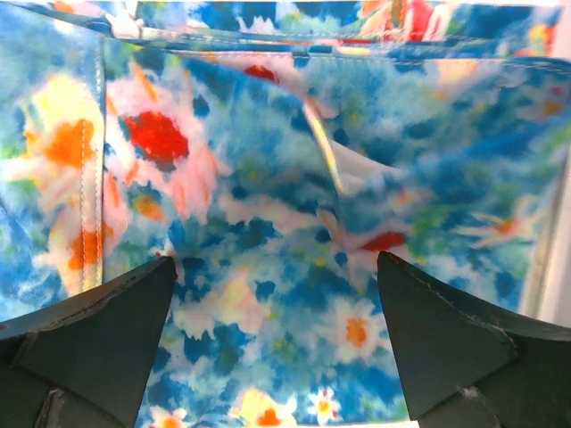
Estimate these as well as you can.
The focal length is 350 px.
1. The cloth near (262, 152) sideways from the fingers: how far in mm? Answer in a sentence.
The arm's lateral step to align the jaws with the cloth is 4 millimetres to the left.
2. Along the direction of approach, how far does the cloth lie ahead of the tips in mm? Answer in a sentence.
Moving straight along its axis, the tool tip reaches the level of the cloth after 25 millimetres.
